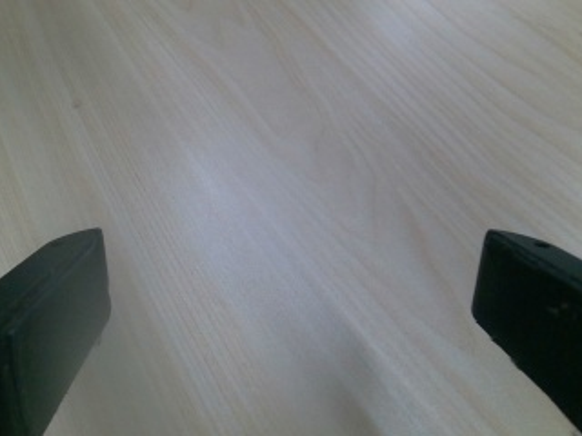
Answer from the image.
The distance from the camera to the spot at (421, 191) is 190 millimetres.
From the viewpoint of this photo, the spot at (517, 306) is 87 millimetres away.
The distance between the lens and the spot at (568, 206) is 192 millimetres.
The direct distance between the spot at (477, 244) and the spot at (568, 206) works out to 50 millimetres.
